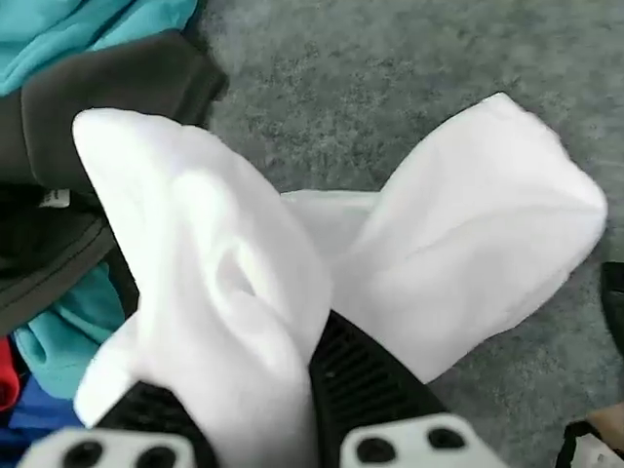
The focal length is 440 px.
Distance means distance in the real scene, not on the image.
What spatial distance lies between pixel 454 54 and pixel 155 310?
0.25 m

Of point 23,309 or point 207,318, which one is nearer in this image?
point 207,318

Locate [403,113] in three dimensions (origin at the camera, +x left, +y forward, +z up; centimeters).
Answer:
(-6.3, 27.1, 7.0)

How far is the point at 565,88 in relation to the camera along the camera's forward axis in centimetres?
26.9

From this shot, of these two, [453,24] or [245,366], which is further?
[453,24]

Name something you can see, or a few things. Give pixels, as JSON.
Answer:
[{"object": "white shirt", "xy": [469, 244]}]

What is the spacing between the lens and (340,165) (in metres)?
0.27

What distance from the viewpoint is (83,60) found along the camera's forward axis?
223 mm

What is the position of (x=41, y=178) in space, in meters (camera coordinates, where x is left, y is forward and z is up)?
(0.128, 0.220, 0.025)

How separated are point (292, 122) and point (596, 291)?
21.1cm

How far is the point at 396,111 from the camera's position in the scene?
10.69 inches

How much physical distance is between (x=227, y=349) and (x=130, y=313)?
8.13 inches

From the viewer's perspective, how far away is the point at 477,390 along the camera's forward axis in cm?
27.2

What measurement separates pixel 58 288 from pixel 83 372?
0.148 ft

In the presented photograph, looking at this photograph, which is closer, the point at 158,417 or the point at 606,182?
the point at 158,417

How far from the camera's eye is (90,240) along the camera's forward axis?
24.0cm

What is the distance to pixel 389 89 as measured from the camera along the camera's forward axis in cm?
27.2

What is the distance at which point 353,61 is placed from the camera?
27.2cm
